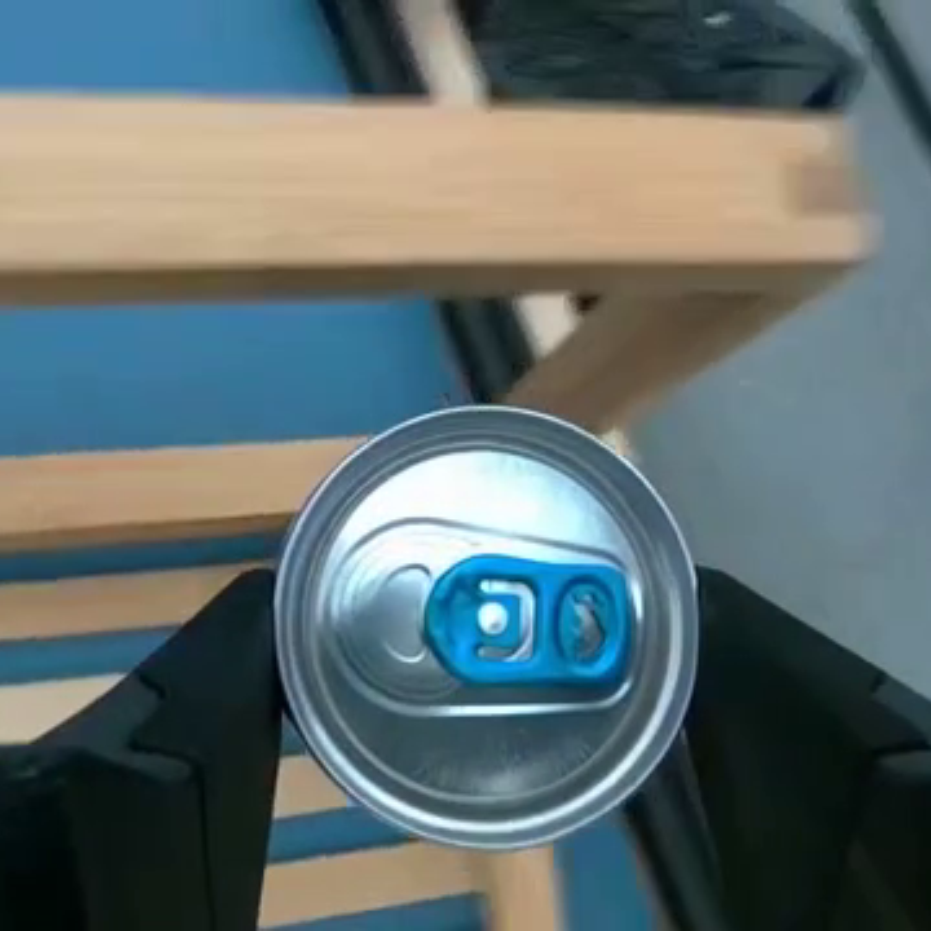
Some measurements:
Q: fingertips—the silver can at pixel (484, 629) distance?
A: 1.3 centimeters
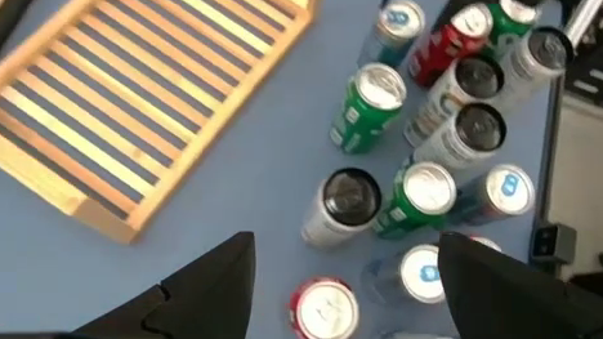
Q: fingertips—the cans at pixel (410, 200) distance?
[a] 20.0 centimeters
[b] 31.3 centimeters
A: b
